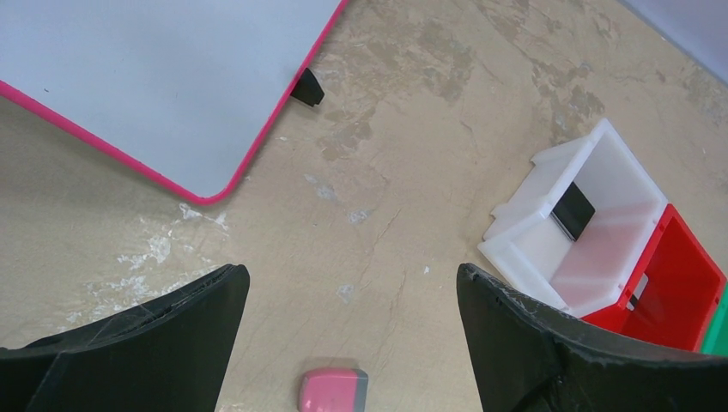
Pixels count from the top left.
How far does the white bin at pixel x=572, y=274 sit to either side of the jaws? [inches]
Right: 9.0 in
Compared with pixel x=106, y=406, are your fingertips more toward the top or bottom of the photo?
Top
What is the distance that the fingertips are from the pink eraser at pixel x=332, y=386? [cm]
Approx. 18.9 cm
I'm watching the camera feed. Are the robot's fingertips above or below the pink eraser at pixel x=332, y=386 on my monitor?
Above
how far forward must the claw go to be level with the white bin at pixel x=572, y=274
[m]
Approx. 0.136 m
